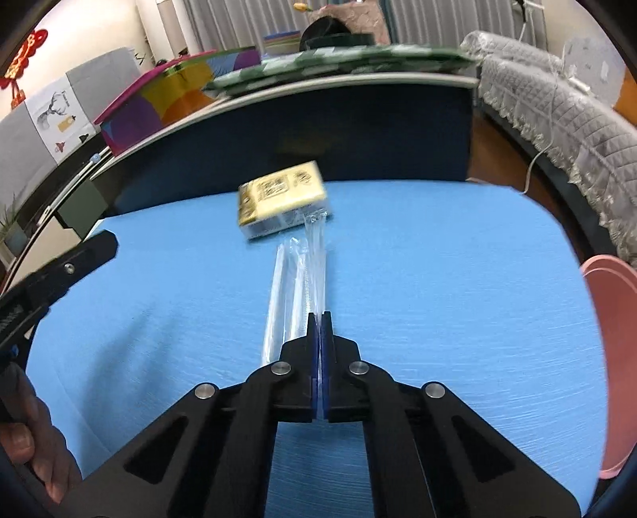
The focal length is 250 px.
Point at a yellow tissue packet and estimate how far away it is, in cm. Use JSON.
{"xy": [281, 203], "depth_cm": 18.3}
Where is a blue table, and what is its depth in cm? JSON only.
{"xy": [438, 279], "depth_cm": 14.0}
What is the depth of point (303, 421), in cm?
6.7
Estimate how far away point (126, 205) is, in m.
0.324
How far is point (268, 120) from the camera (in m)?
0.190
